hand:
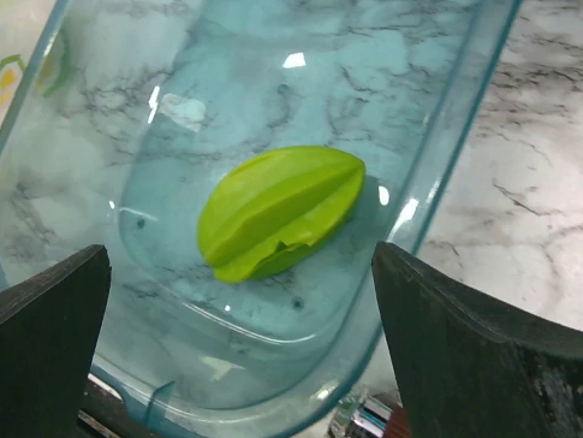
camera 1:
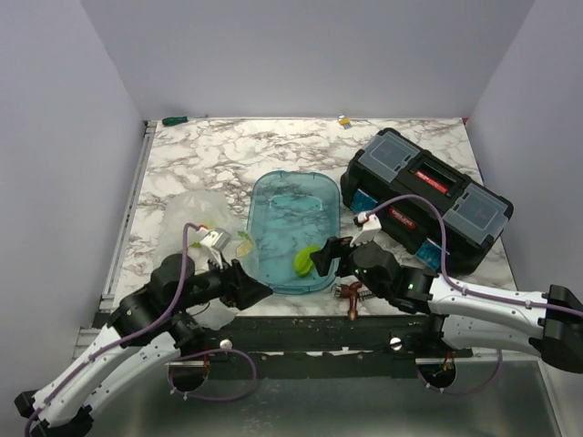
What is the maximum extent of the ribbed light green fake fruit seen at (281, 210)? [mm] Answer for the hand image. 94 millimeters
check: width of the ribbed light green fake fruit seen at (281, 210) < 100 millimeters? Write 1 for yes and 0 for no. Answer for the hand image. 1
